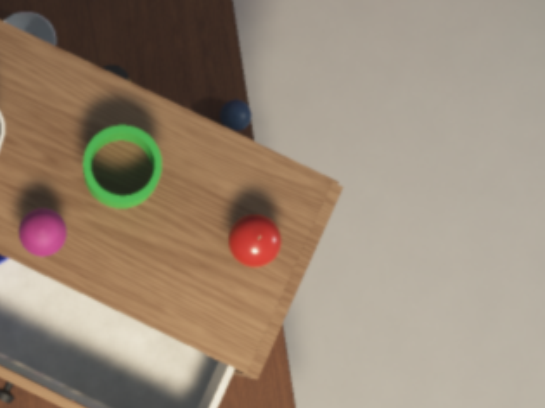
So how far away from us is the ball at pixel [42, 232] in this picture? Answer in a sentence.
It's roughly 1.18 m from the lens.
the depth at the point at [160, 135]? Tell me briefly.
Estimated at 1.28 m.
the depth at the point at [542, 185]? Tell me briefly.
Looks like 2.85 m.
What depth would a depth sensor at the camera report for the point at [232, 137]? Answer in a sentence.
It's about 1.29 m away.
